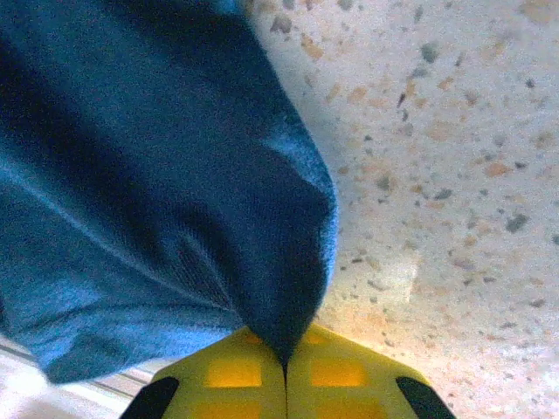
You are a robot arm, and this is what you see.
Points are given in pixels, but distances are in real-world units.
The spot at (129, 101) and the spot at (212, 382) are 0.058 m apart.
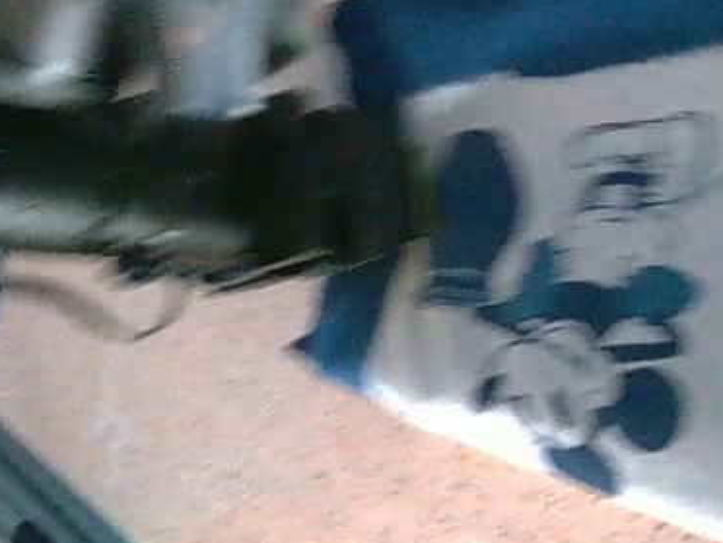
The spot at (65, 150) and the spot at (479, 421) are 0.178 m apart.
